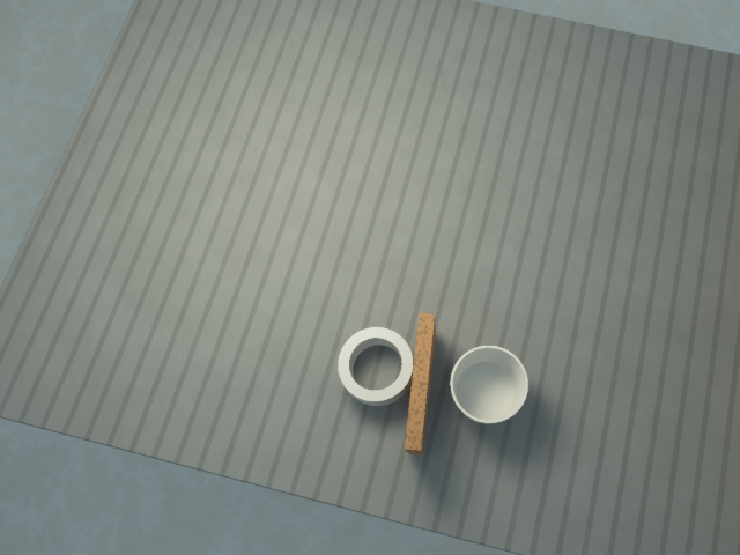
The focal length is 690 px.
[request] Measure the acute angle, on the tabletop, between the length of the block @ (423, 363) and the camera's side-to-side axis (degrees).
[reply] 83
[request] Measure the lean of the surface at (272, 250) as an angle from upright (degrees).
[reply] 90
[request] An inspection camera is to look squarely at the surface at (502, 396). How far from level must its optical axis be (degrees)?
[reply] 90
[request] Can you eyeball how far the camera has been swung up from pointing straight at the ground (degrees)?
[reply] 19
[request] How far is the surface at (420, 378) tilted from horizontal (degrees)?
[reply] 0
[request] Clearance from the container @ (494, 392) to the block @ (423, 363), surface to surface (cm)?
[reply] 3
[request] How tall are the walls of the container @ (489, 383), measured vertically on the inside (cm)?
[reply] 7
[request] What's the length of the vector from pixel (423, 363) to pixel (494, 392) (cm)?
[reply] 14
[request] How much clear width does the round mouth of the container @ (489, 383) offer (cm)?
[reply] 10
